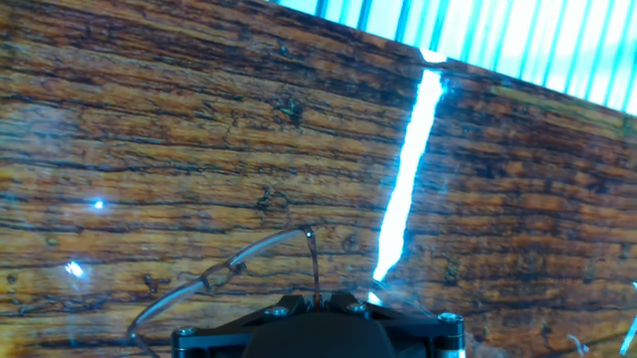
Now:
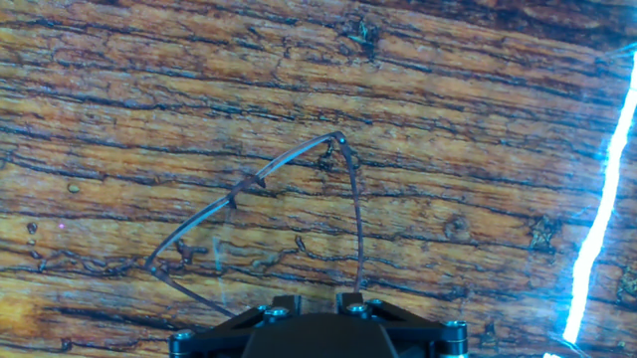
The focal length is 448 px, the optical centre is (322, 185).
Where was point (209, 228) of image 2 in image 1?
[171, 263]
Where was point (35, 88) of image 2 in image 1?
[11, 156]
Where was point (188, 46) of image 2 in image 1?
[155, 118]
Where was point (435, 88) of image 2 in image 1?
[340, 146]
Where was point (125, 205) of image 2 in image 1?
[100, 251]
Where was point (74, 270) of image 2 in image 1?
[54, 310]
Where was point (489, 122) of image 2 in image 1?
[373, 169]
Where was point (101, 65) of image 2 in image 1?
[76, 135]
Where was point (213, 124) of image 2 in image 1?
[175, 180]
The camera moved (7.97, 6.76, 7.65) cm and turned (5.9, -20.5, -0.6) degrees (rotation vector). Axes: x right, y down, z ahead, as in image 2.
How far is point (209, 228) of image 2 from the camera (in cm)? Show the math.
In image 1: (171, 263)
Lens distortion: small
Corrected for the turn = (171, 263) rotated by (-5.9, 20.5, 0.6) degrees = (334, 306)
Parallax in x = 334 − 209 = 125 px
Pixels from centre = 334 − 322 = 12 px
Depth = (focal length × move right − pixels from centre × move ahead) / parallax = (448 × 7.97 − 12 × 7.65) / 125 = (3570.56 − 91.8) / 125 = 3478.76 / 125 = 27.8 cm
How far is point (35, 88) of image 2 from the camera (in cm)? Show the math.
In image 1: (11, 156)
Lens distortion: small
Corrected for the turn = (11, 156) rotated by (-5.9, 20.5, 0.6) degrees = (208, 202)
Parallax in x = 208 − 35 = 173 px
Pixels from centre = 208 − 322 = -114 px
Depth = (focal length × move right − pixels from centre × move ahead) / parallax = (448 × 7.97 − (-114) × 7.65) / 173 = (3570.56 − (-872.1)) / 173 = 4442.66 / 173 = 25.7 cm
